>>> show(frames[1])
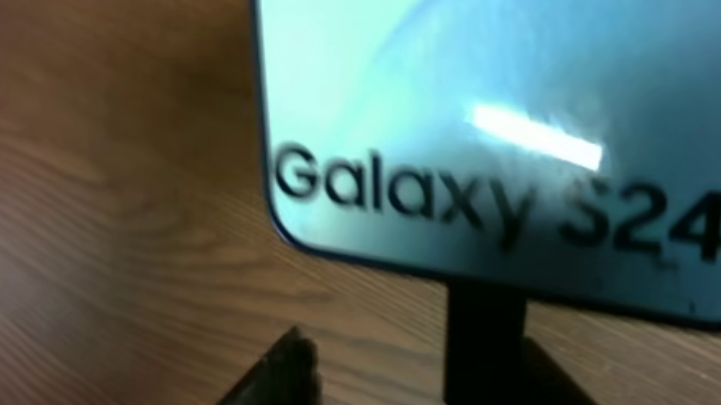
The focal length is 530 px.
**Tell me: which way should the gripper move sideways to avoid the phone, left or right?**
left

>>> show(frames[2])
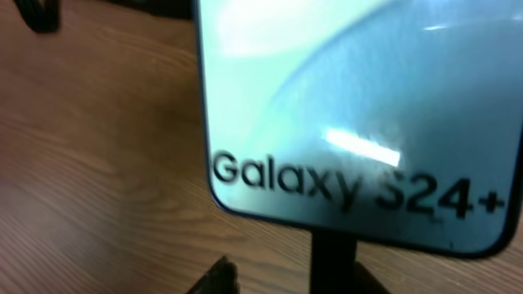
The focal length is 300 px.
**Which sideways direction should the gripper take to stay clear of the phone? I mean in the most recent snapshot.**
left

